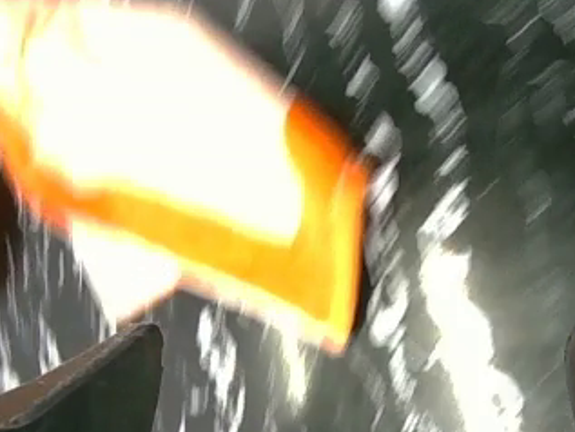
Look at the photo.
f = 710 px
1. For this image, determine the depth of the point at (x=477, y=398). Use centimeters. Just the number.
37.1
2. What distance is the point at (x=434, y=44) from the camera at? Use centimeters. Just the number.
36.9
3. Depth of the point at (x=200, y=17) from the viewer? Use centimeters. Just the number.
45.1
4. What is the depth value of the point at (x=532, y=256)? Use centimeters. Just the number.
34.9
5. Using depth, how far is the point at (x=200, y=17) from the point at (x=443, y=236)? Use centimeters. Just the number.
20.5
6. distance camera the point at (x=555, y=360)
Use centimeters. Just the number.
34.6
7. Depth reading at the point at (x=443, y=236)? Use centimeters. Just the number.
37.5
